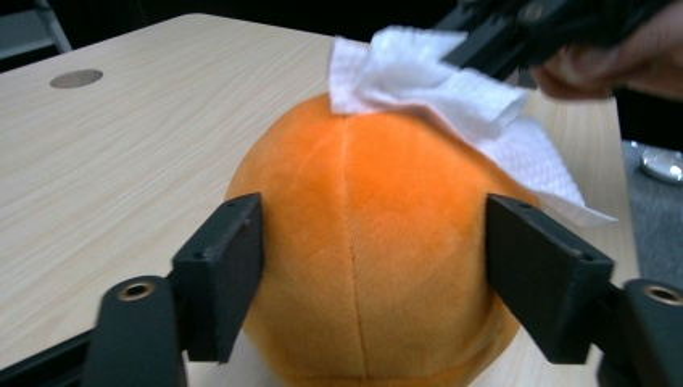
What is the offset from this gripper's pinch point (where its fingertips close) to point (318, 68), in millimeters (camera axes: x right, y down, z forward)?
(-36, -150, 284)

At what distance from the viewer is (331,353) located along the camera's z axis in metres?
0.09

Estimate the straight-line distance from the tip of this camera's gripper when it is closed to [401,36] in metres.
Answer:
0.06

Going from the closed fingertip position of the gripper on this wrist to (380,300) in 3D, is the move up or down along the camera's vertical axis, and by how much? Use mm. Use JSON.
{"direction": "down", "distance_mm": 17}

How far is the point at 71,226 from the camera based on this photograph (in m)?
0.22

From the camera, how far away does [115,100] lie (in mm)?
337

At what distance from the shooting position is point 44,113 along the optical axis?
1.040 feet

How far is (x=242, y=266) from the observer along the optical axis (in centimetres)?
7.8

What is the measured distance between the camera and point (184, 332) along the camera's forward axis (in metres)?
0.07

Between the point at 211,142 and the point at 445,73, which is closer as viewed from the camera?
the point at 445,73

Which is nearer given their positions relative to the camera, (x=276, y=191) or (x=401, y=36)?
(x=276, y=191)

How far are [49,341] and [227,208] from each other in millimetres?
149

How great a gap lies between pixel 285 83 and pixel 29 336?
288mm

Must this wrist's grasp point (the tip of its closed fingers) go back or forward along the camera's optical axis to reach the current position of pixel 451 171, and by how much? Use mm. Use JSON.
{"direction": "back", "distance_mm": 22}

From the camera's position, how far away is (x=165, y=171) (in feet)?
0.84

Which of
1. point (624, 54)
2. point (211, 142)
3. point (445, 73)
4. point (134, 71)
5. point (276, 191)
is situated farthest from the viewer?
point (134, 71)

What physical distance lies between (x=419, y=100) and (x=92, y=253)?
7.91 inches

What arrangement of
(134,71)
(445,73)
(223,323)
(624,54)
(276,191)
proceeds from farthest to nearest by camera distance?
1. (134,71)
2. (624,54)
3. (445,73)
4. (276,191)
5. (223,323)

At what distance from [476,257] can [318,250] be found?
40 millimetres

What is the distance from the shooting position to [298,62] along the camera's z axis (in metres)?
0.41

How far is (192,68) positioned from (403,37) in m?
0.34

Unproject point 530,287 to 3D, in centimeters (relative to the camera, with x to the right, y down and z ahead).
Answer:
(4.1, 2.1, 7.6)

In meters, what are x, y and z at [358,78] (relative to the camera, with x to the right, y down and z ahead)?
(0.005, -0.035, 0.107)

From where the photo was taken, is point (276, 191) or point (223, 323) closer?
point (223, 323)

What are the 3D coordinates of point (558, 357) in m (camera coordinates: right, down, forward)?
(0.044, 0.033, 0.070)

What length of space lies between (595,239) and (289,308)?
0.21 m

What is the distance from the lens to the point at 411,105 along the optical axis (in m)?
0.11
